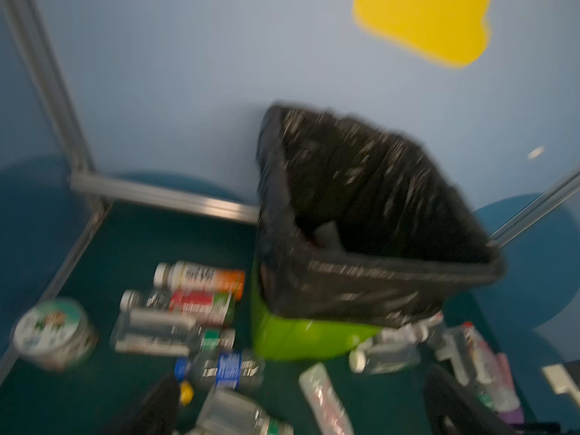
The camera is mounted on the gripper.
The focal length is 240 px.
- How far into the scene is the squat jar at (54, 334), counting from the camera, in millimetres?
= 366
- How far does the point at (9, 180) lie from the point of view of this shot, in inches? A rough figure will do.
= 17
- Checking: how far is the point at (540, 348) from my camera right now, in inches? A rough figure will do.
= 24
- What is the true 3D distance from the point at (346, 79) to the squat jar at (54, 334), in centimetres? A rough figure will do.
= 61
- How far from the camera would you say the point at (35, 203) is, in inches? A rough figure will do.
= 19
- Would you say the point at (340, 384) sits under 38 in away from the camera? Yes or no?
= yes
